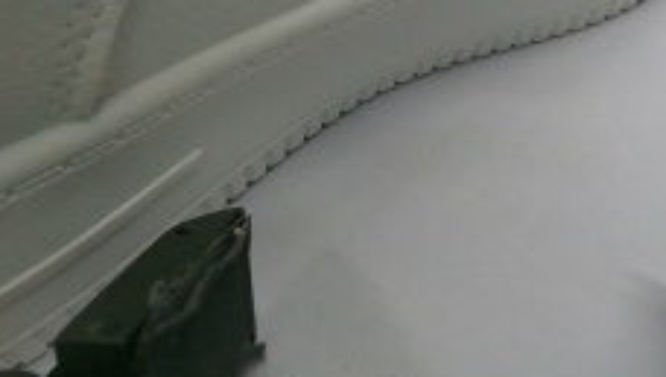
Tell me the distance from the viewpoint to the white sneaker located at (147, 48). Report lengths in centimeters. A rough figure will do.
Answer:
9 cm
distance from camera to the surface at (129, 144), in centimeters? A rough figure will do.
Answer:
10 cm
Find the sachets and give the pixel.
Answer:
I can't spot any sachets.
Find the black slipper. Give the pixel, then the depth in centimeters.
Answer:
I can't spot any black slipper.
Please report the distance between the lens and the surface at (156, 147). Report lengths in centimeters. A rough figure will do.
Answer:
10 cm
